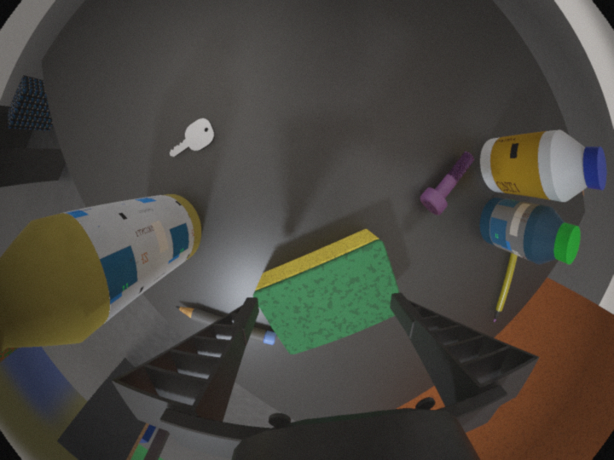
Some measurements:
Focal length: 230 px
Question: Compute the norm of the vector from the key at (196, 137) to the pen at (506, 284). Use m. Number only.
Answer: 0.361

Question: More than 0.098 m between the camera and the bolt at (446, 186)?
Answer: Yes

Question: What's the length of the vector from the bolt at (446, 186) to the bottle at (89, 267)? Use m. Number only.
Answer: 0.234

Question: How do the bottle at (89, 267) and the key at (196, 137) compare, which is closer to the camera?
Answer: bottle

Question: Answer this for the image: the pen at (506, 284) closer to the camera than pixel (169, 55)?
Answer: No

